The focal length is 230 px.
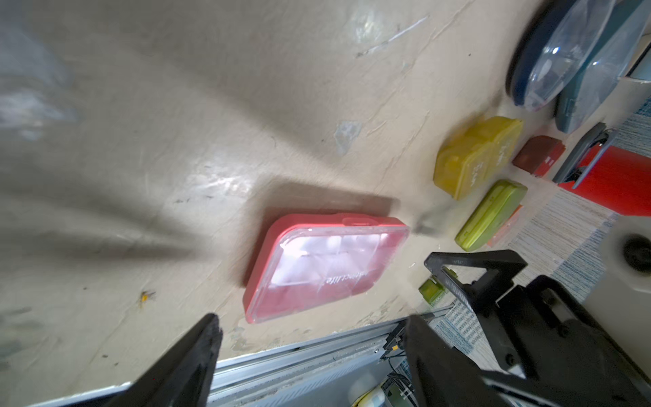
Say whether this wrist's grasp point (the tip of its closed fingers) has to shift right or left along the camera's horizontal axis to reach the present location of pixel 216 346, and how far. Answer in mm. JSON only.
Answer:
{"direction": "left", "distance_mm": 37}

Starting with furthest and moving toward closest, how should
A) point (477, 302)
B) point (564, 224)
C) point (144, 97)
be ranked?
point (564, 224) → point (477, 302) → point (144, 97)

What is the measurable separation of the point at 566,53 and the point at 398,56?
127 mm

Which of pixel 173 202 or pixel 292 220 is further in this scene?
pixel 292 220

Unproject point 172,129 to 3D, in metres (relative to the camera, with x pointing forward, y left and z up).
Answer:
(0.073, 0.046, 0.020)

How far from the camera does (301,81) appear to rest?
3.36 inches

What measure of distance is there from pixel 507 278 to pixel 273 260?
222 mm

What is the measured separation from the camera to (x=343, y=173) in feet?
0.402

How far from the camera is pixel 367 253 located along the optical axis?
0.513 ft

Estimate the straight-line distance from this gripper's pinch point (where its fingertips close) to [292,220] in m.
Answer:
0.046

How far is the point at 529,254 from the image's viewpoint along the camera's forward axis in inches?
25.13

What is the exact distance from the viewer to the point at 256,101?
0.081 meters

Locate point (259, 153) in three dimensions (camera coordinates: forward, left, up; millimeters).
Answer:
(92, 22, 17)

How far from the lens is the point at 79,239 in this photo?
0.250 ft

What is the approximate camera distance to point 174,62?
65 mm

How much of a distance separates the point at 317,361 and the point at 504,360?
0.620 feet

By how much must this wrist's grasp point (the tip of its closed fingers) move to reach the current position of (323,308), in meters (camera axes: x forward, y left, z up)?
(0.107, -0.007, -0.042)

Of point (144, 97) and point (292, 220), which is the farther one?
point (292, 220)

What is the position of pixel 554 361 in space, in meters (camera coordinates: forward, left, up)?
(0.168, -0.177, -0.113)

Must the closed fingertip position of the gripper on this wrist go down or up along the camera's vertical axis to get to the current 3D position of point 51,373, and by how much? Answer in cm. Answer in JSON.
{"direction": "down", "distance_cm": 2.2}

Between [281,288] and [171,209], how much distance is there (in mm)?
70

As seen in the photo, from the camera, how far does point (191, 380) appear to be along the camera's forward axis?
68 mm

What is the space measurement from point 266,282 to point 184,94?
0.087 m

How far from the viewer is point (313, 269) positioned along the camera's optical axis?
0.442 feet

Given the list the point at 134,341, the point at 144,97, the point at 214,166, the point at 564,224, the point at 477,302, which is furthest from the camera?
the point at 564,224

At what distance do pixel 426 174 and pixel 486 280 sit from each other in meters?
0.129

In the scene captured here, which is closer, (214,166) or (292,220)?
(214,166)
